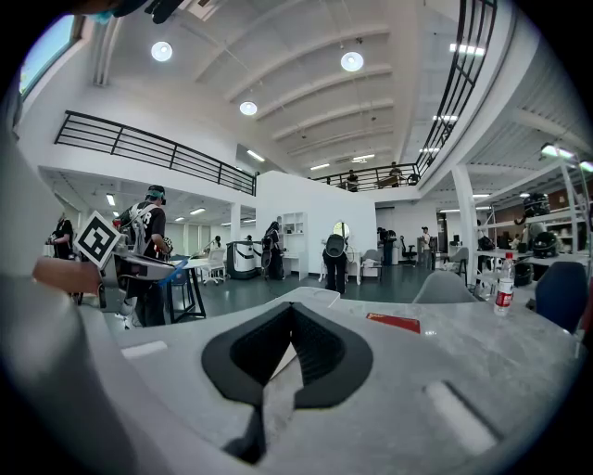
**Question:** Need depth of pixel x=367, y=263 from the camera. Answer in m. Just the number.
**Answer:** 2.8

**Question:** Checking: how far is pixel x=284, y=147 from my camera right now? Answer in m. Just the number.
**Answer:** 6.4

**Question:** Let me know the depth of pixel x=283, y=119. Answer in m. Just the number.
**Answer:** 4.8

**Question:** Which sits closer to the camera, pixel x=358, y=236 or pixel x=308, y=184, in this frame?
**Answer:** pixel x=358, y=236

